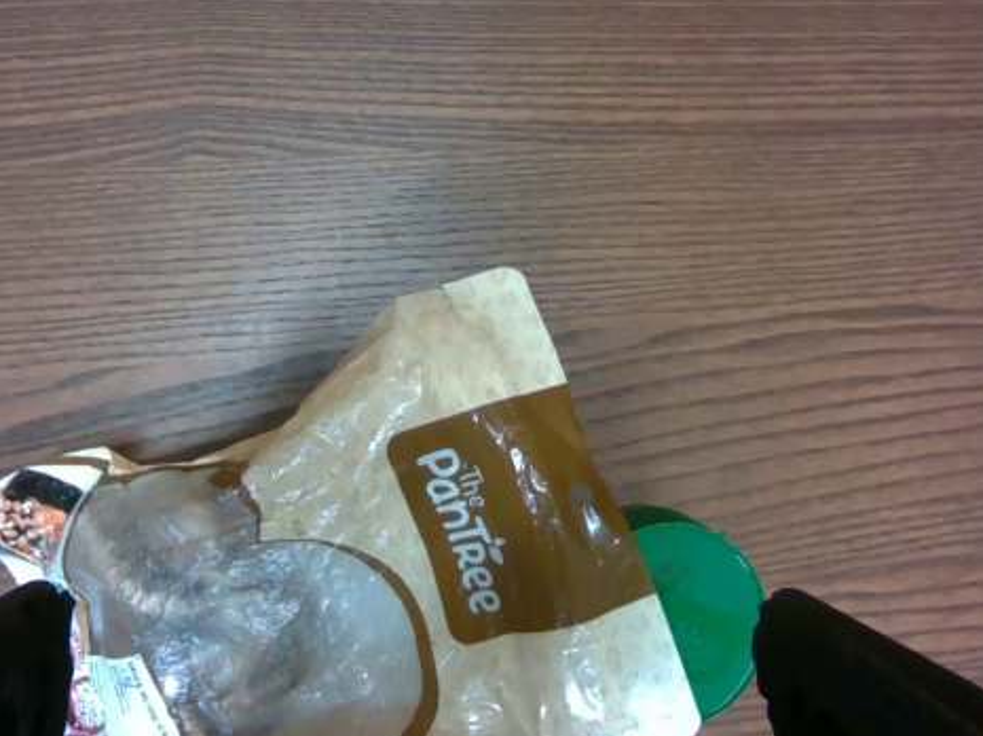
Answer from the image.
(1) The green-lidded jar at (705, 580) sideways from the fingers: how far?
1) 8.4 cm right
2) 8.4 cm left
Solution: 1
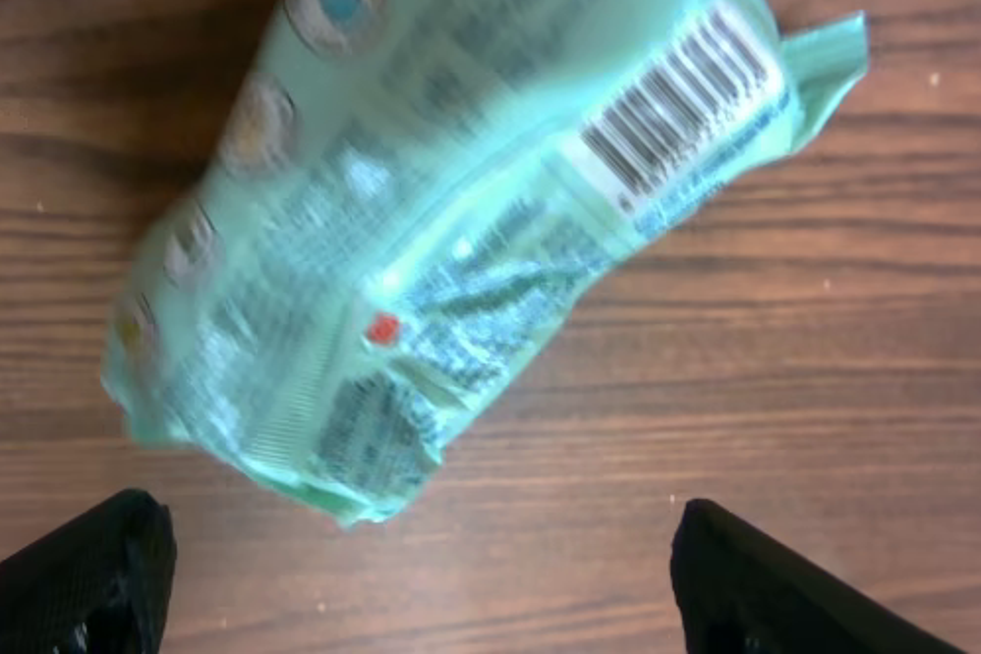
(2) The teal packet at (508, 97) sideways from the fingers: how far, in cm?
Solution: 1.3 cm right.
